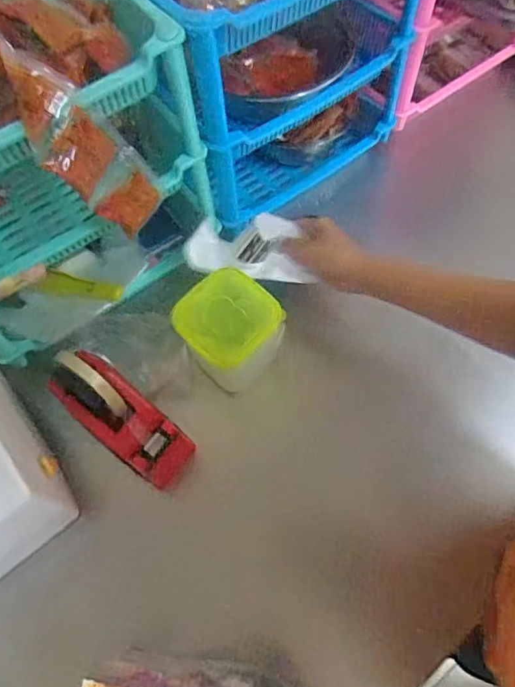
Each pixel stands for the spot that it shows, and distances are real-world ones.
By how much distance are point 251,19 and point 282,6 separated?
1.47 inches

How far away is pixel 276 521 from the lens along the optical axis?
0.66m

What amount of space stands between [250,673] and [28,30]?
0.56 m

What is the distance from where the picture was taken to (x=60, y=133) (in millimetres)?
383

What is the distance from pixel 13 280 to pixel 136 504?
291mm

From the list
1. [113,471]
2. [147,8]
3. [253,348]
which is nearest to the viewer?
[147,8]

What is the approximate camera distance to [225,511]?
0.65m

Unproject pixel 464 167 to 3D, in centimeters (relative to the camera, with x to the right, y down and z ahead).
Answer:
(39.1, -33.5, 93.2)

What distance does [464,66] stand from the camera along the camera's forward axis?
2.599 feet

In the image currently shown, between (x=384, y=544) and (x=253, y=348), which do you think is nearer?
(x=253, y=348)

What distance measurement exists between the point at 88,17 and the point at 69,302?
12.32 inches

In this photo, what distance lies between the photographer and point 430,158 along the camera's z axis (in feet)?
2.87

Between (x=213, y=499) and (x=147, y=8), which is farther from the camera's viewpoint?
(x=213, y=499)

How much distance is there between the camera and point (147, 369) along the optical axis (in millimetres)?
603

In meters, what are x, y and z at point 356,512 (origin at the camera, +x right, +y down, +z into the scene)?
(0.120, 0.200, 0.655)

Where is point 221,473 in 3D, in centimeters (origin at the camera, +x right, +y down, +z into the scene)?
(-4.3, 15.2, 65.0)

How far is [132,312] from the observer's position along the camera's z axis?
2.005ft

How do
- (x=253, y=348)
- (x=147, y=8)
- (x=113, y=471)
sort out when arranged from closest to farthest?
(x=147, y=8) → (x=253, y=348) → (x=113, y=471)

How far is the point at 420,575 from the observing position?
64.1 cm

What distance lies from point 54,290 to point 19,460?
235 mm

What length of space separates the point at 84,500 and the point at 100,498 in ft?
0.06

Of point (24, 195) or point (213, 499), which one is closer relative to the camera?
point (24, 195)

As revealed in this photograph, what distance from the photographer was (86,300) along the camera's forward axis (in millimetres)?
616
